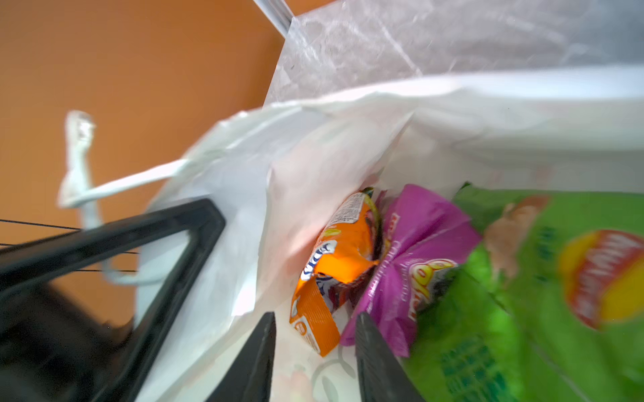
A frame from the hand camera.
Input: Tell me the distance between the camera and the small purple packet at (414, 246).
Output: 0.156 m.
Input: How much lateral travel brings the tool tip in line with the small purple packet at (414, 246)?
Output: Right: 0.071 m.
